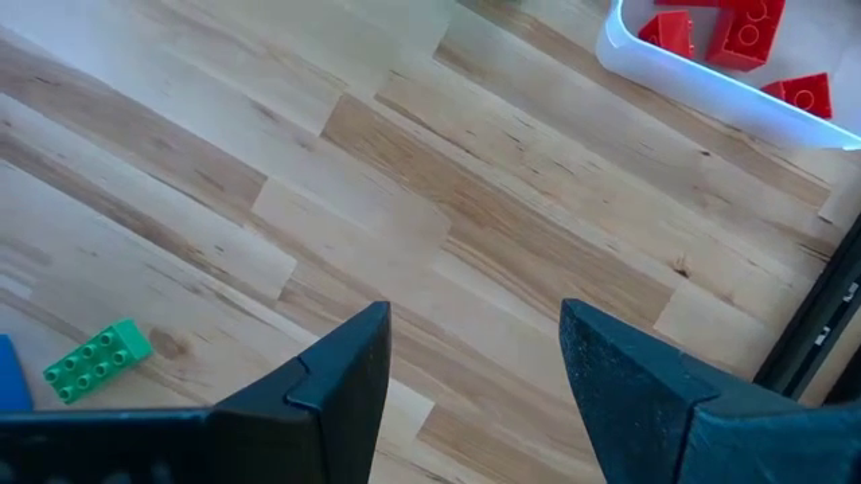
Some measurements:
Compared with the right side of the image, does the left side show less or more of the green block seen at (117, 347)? more
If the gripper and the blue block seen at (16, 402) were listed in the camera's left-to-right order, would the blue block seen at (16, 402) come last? no
